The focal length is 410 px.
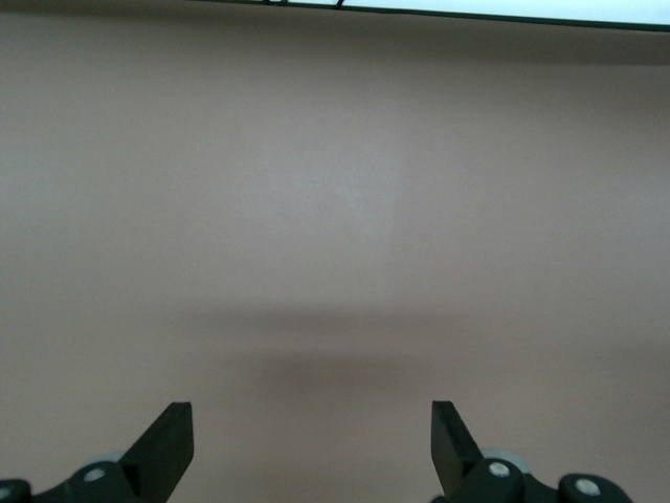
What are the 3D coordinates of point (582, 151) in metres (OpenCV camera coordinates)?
(0.340, -0.146, 0.560)

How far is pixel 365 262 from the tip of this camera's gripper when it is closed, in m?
0.404

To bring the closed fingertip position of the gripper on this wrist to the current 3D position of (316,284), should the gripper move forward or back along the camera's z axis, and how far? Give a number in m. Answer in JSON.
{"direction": "forward", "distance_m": 0.398}

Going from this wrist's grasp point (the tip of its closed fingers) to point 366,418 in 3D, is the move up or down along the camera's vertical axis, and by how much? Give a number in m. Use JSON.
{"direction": "down", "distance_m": 0.168}

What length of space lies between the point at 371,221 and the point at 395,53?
9.03 inches

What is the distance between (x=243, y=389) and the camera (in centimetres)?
56.7

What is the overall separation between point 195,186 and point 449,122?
0.359m

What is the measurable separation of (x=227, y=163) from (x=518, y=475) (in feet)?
1.715

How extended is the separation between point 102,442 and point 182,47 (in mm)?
558

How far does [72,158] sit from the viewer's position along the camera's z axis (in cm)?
54.7

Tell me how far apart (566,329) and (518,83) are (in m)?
0.351

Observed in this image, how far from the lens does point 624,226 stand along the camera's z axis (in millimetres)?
567

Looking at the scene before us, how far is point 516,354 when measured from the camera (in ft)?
1.878

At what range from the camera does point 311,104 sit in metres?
0.549

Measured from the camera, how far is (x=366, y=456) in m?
0.575

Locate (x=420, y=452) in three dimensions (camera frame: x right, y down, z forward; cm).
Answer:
(11.7, 28.0, 57.6)

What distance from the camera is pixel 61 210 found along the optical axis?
0.550 m

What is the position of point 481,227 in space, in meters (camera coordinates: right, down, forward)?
(0.198, -0.039, 0.563)

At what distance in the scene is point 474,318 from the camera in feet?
1.866

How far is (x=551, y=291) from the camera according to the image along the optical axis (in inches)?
22.41

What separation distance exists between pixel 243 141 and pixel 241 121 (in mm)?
28

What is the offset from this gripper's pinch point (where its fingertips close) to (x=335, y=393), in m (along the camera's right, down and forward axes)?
(0.006, 0.131, 0.406)
